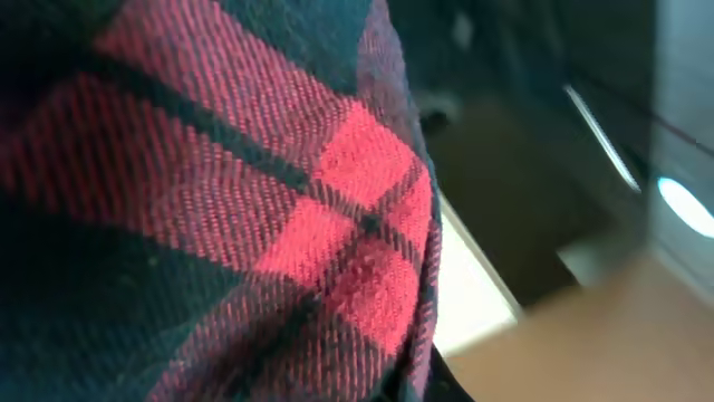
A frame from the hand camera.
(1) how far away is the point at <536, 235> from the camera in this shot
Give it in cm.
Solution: Approx. 115.8 cm
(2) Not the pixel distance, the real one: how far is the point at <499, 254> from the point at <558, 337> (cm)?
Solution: Approx. 28.2 cm
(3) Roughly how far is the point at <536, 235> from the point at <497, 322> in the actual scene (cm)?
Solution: Approx. 30.8 cm
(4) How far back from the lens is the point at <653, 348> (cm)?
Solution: Approx. 89.7 cm
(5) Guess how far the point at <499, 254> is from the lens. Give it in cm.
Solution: Approx. 115.0 cm
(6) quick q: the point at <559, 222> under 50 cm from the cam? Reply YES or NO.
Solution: NO
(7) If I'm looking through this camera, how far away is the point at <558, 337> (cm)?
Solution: Approx. 99.0 cm
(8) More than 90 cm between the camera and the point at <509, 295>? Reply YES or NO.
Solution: YES
